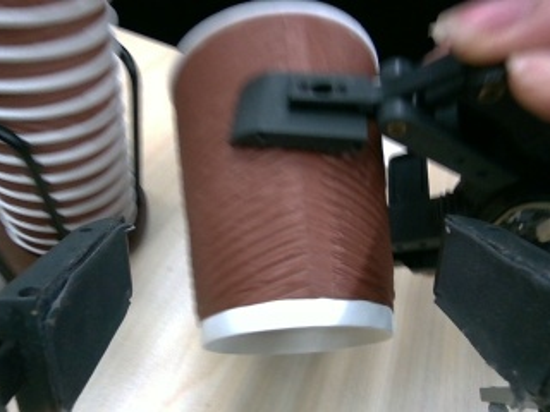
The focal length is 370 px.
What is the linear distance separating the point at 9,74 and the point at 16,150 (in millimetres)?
33

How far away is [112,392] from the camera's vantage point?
0.687 ft

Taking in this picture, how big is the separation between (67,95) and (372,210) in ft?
0.481

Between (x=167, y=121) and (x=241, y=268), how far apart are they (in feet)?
0.980

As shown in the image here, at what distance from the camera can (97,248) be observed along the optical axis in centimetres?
8.0

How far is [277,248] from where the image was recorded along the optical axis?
0.364ft

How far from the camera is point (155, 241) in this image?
28.1cm

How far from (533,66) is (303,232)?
0.070 meters

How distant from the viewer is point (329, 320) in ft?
0.356

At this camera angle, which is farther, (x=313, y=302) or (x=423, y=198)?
(x=423, y=198)

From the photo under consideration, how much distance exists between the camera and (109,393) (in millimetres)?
209

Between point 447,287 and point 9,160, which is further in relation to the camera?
point 9,160

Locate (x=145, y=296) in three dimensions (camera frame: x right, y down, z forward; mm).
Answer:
(-89, 62, 251)

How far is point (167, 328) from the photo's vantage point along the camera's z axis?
240mm

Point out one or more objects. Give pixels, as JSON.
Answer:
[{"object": "black wire holder", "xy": [36, 172]}]

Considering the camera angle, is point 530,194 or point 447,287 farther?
point 530,194

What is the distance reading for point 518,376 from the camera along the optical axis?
2.91 inches

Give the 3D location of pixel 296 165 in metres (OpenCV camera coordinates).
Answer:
(0.006, -0.012, 0.115)
